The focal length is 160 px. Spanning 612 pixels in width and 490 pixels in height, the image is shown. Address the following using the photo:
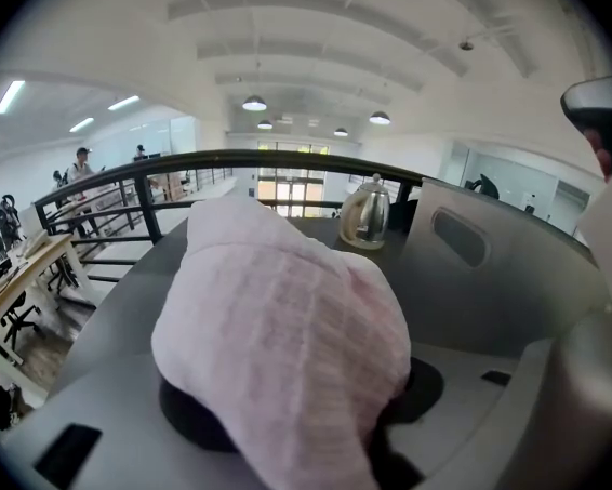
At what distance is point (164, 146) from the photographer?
3484 millimetres

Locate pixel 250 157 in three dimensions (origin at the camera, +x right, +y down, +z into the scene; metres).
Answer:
(-0.235, -0.375, 0.632)

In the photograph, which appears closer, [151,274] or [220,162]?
[151,274]

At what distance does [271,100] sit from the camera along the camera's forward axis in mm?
4594

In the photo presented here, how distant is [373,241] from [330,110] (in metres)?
6.748

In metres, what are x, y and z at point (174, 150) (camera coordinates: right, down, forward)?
(-3.787, -2.773, 3.607)

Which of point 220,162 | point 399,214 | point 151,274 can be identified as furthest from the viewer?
point 399,214

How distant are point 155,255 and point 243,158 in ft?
1.661

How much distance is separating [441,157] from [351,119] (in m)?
3.733

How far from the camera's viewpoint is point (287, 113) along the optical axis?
16.619 feet

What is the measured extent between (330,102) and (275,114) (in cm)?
202.6

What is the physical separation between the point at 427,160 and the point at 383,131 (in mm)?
2305

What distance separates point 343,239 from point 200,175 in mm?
5364

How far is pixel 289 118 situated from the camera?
5.230 m

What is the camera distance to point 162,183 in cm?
272.7

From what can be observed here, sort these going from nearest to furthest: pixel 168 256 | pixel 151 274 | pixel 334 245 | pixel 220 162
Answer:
1. pixel 151 274
2. pixel 168 256
3. pixel 334 245
4. pixel 220 162

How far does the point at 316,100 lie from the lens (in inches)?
184.30

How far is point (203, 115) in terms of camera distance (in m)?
3.474

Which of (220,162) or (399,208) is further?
(399,208)

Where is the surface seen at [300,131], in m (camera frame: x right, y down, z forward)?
(-0.219, -4.417, 5.645)

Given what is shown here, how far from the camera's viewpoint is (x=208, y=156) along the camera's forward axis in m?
0.592

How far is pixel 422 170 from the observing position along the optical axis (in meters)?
3.815

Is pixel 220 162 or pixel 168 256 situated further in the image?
pixel 220 162
